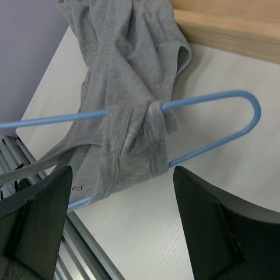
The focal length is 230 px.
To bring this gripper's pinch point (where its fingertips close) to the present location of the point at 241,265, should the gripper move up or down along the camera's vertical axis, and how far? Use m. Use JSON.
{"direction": "down", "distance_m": 0.017}

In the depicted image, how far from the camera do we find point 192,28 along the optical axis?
307mm

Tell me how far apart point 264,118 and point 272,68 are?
61mm

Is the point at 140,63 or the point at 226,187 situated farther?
the point at 140,63

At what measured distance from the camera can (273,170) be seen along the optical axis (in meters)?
0.245

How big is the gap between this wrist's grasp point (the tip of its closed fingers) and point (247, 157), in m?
0.173

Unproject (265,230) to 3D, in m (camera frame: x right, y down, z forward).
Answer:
(0.031, 0.022, 0.058)

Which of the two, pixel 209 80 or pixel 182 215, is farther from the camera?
pixel 209 80

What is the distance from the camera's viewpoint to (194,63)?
13.21 inches

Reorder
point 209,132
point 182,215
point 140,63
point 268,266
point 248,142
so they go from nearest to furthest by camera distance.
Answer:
1. point 268,266
2. point 182,215
3. point 248,142
4. point 209,132
5. point 140,63

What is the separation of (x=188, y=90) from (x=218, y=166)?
4.56 inches

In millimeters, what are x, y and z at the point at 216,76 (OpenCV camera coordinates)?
(101, -84, 310)

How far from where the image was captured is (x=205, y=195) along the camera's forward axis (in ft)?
0.324

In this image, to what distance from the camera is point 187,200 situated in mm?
126

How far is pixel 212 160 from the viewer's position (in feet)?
0.929

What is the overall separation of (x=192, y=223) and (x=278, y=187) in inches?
6.55

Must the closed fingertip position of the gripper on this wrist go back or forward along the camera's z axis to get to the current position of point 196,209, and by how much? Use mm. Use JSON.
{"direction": "back", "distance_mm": 39}

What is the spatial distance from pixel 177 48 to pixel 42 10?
1.506 feet

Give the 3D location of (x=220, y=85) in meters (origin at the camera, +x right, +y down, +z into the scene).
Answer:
(0.104, -0.071, 0.304)

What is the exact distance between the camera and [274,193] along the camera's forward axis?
238mm

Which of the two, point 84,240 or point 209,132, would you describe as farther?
point 84,240

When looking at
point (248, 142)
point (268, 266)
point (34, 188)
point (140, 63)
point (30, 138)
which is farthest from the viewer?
point (30, 138)

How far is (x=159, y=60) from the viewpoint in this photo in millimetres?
321

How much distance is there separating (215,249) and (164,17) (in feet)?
1.050

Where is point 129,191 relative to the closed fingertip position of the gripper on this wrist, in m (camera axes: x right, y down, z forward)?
(-0.004, 0.056, 0.192)

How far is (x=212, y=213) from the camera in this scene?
91 mm

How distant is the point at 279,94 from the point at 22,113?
2.120 ft
